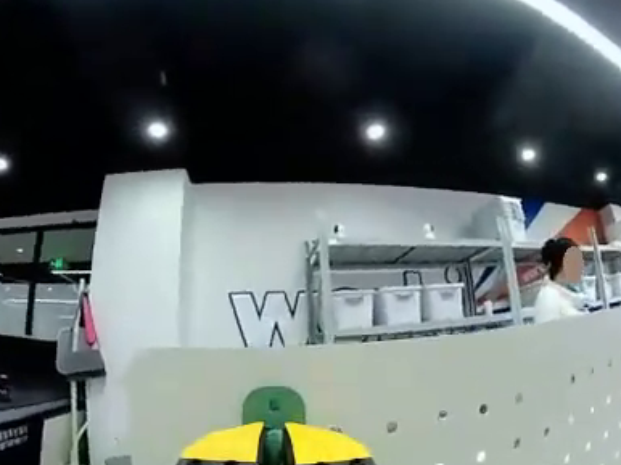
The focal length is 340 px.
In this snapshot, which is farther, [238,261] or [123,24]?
[238,261]

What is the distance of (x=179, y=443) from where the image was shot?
0.113 meters

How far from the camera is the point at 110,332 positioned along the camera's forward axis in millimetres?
1979

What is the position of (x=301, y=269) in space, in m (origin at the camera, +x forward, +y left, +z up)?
(2.687, 0.069, -0.292)

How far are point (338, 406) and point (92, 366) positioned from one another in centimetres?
231.4

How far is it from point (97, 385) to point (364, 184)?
109.98 inches

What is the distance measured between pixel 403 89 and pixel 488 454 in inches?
103.62

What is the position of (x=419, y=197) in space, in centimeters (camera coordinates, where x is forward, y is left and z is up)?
(314.5, -104.5, 35.0)

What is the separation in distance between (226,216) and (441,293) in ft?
5.846

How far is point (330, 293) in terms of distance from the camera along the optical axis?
197.1cm

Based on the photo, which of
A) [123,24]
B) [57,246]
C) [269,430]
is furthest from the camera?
[57,246]

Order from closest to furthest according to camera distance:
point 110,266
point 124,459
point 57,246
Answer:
point 124,459 → point 110,266 → point 57,246

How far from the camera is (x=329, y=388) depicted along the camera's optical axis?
13.0 centimetres

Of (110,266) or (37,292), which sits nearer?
(110,266)

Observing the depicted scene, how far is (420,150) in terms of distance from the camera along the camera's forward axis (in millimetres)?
2931

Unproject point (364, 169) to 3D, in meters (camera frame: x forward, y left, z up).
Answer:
(3.106, -0.506, 0.584)

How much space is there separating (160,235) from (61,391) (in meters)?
1.403

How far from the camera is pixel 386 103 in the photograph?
2500 mm

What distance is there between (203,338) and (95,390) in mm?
908

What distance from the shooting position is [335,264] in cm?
256.7

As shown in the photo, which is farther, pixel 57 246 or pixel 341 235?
pixel 57 246

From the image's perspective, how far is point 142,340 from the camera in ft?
6.573

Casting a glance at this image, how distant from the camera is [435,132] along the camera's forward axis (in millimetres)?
2762
